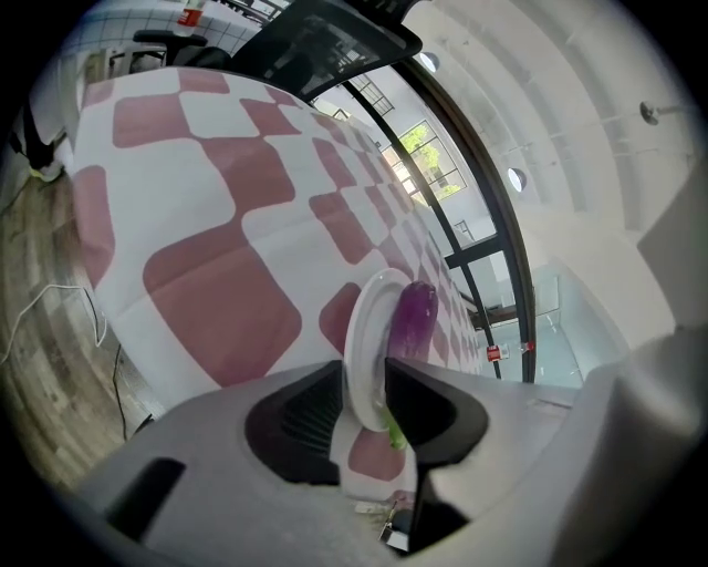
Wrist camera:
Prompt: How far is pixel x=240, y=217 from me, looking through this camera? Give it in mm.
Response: Somewhere near 99 mm.

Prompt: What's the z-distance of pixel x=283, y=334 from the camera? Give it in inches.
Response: It's about 3.9 in away.

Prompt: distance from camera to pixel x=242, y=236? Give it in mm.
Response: I'd say 97 mm.

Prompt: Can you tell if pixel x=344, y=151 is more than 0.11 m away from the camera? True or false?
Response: true

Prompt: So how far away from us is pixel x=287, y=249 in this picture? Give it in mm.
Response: That's 121 mm.

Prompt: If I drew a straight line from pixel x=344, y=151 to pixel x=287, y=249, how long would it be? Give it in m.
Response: About 0.254 m.

